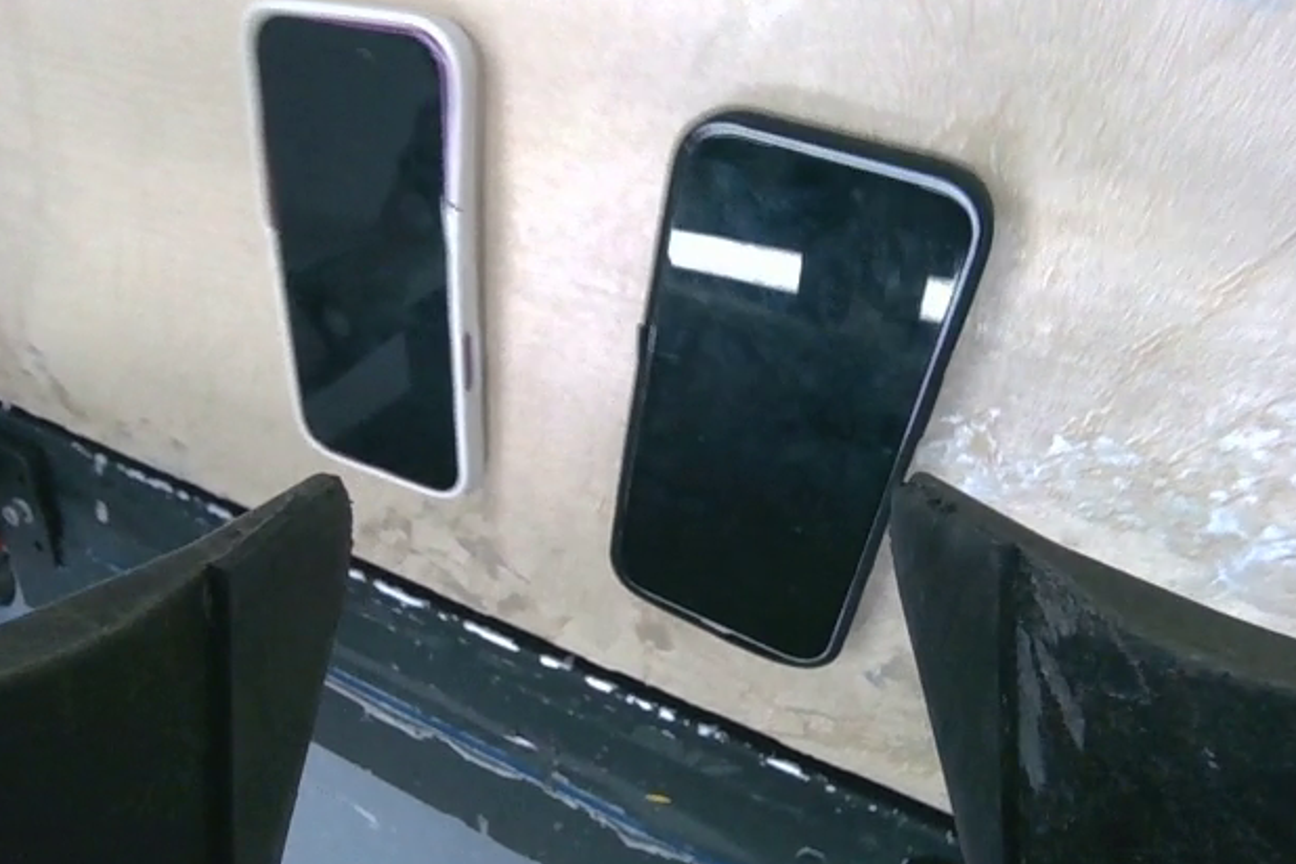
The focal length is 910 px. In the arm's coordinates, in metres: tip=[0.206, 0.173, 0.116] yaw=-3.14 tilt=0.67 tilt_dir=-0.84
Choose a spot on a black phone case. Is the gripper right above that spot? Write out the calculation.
Black phone case: pixel (846, 143)
Spot straight below the gripper: (800, 324)
Offset right in the picture ≈ 0.007 m
Offset up in the picture ≈ 0.045 m
Picture right, in the arm's axes = (cos(yaw), sin(yaw)) = (cos(-3.14), sin(-3.14)) = (-1.000, -0.002)
Picture up, in the arm's axes = (-sin(yaw), cos(yaw)) = (0.002, -1.000)
Move = offset right × picture right + offset up × picture up = 0.007 × (-1.000, -0.002) + 0.045 × (0.002, -1.000) = (-0.007, -0.045) m
Goal = tip + move = (0.206, 0.173) + (-0.007, -0.045) = (0.199, 0.128) m
Distance to move = √((-0.007)² + (-0.045)²) = 0.046 m
Lined up (within 0.02 m)? 0.046 ≥ 0.02, so no
